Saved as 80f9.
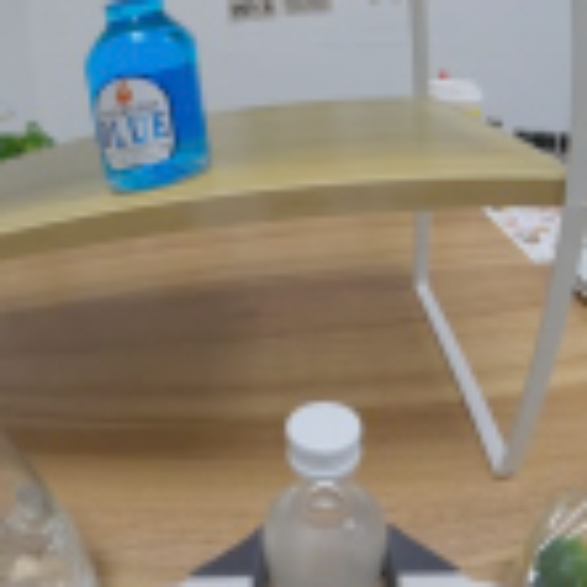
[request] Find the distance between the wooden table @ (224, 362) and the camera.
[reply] Along the camera's viewing axis, the wooden table @ (224, 362) is 0.322 meters out.
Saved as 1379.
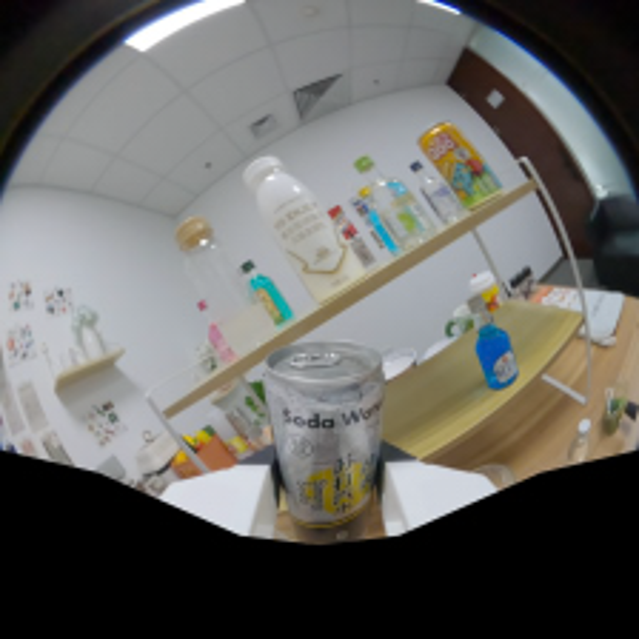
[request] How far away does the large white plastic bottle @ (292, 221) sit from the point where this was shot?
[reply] Relative to the camera, the large white plastic bottle @ (292, 221) sits at a depth of 0.188 meters.
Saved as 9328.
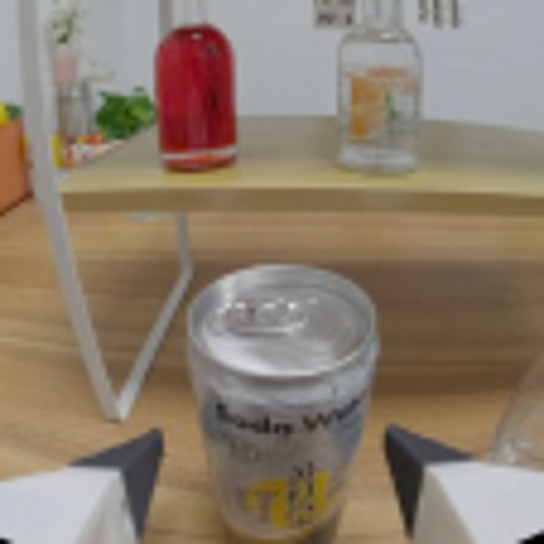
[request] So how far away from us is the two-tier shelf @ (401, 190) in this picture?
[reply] The two-tier shelf @ (401, 190) lies at roughly 0.164 meters from the camera.
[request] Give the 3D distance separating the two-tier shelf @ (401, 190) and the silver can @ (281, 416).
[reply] A string stretched from the two-tier shelf @ (401, 190) to the silver can @ (281, 416) would measure 0.106 meters.
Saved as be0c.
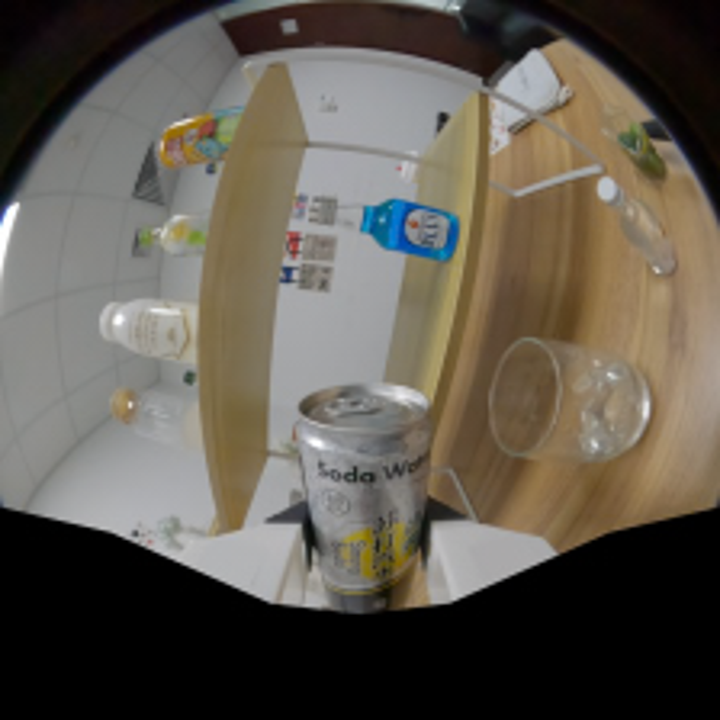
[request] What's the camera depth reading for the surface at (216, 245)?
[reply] In camera coordinates, the surface at (216, 245) has a depth of 0.154 meters.
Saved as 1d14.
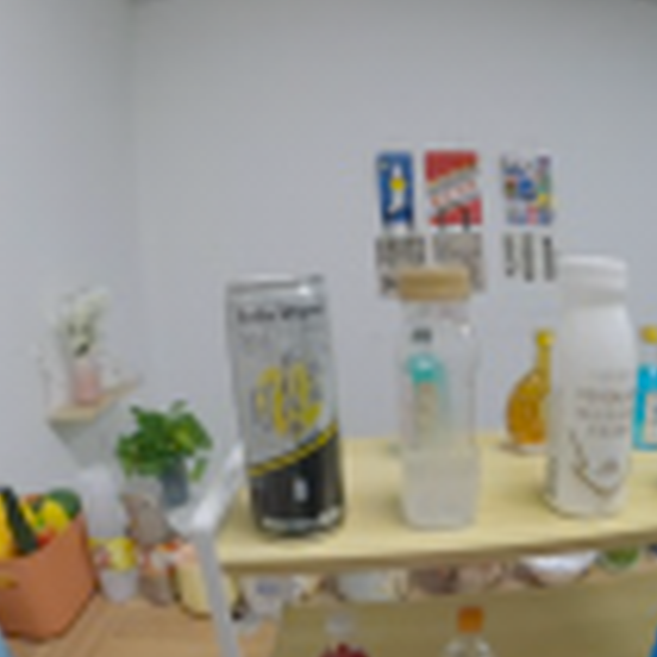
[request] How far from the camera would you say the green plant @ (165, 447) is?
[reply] In this image, the depth of the green plant @ (165, 447) is roughly 1.445 meters.
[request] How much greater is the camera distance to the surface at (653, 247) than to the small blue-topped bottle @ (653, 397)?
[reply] From the camera, the surface at (653, 247) is more distant than the small blue-topped bottle @ (653, 397) by 1.620 meters.
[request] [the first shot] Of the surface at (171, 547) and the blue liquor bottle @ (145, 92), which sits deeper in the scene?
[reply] Between the surface at (171, 547) and the blue liquor bottle @ (145, 92), the more distant from the lens is the surface at (171, 547).
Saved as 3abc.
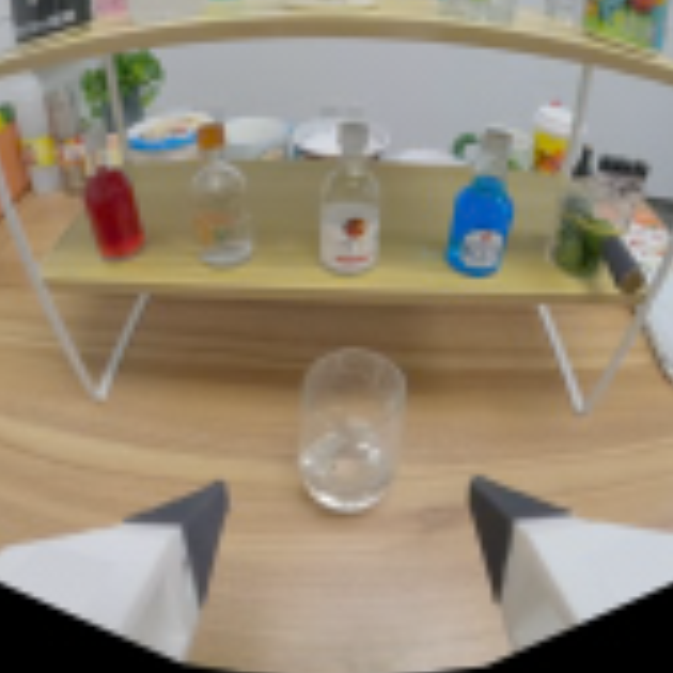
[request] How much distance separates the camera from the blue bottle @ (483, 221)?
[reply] The blue bottle @ (483, 221) is at a depth of 0.280 meters.
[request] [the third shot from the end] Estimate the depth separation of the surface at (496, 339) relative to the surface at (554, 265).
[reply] The difference in camera distance, the surface at (496, 339) minus the surface at (554, 265), is 0.128 meters.
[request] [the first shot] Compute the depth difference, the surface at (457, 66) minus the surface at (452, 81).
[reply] How much farther the surface at (457, 66) is than the surface at (452, 81) from the camera: 1.183 meters.
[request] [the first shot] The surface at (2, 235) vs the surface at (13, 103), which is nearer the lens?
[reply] In the comparison between the surface at (2, 235) and the surface at (13, 103), the closer to the camera is the surface at (2, 235).
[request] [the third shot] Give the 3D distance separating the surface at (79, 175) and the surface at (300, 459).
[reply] The direct distance between the surface at (79, 175) and the surface at (300, 459) works out to 0.172 meters.
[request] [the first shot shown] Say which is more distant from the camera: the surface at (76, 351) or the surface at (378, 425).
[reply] Comparing the surface at (378, 425) and the surface at (76, 351), the more distant object is the surface at (76, 351).
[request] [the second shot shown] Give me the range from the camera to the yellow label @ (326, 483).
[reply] The camera is separated from the yellow label @ (326, 483) by 0.084 meters.
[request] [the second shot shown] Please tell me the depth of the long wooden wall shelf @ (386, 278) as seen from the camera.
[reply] From the lens, the long wooden wall shelf @ (386, 278) is about 0.174 meters away.
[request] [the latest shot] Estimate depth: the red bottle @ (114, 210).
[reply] The camera is separated from the red bottle @ (114, 210) by 0.291 meters.
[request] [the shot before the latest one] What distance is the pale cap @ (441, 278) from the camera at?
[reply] The distance from the camera to the pale cap @ (441, 278) is 0.274 meters.
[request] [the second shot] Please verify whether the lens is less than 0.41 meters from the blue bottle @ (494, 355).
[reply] yep
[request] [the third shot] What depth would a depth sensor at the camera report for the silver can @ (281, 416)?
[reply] The estimated depth of the silver can @ (281, 416) from the camera is 0.102 meters.
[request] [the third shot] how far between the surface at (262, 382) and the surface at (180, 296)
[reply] The real-world distance between the surface at (262, 382) and the surface at (180, 296) is approximately 0.300 meters.
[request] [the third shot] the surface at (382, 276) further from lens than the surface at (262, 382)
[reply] yep
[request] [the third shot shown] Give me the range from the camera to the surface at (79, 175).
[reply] In camera coordinates, the surface at (79, 175) has a depth of 0.198 meters.
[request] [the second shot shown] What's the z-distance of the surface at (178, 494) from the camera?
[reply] From the lens, the surface at (178, 494) is about 0.058 meters away.
